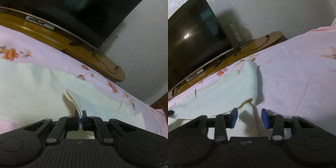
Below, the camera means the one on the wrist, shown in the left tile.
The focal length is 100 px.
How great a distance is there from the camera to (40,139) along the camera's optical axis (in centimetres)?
6.0

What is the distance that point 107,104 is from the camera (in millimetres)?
280

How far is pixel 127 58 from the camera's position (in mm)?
1075

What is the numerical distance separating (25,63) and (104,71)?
2.014ft

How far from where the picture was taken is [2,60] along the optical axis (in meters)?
0.143

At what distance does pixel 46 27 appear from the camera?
635mm

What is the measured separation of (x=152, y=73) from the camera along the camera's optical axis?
1193 millimetres

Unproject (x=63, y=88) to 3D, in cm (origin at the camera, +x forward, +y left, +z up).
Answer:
(21.2, 4.6, -0.9)

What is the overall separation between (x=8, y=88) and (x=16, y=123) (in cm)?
6.1

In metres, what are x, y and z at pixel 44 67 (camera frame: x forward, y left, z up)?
(0.218, 0.094, 0.041)

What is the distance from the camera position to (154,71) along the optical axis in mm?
1173

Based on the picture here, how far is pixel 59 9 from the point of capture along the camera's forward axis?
536mm

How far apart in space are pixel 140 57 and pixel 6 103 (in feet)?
4.324

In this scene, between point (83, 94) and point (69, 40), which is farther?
point (69, 40)

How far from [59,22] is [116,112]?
2.337 feet

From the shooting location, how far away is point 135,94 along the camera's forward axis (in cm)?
146.0

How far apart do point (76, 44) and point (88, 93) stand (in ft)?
1.875

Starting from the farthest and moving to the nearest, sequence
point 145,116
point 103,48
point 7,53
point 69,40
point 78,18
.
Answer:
1. point 103,48
2. point 69,40
3. point 78,18
4. point 145,116
5. point 7,53

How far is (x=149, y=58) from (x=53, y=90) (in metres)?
1.329

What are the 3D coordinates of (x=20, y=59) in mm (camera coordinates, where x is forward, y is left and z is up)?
(179, 144, 57)

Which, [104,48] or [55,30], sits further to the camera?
[104,48]

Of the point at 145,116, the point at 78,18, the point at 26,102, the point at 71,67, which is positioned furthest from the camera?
the point at 78,18

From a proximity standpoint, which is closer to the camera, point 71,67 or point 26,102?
point 26,102
